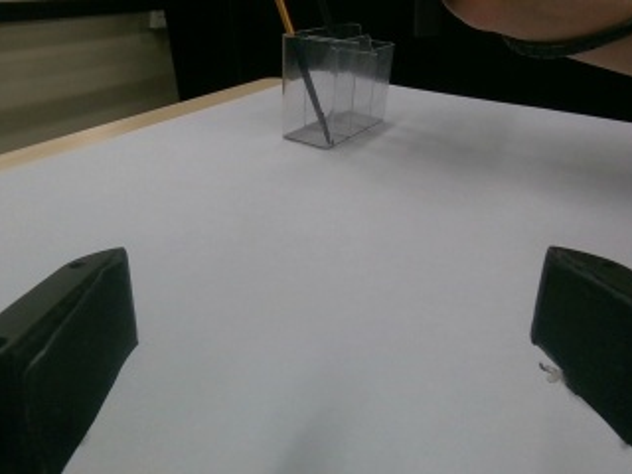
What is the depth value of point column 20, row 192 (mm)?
325 mm

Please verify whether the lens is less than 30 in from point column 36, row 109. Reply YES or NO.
NO

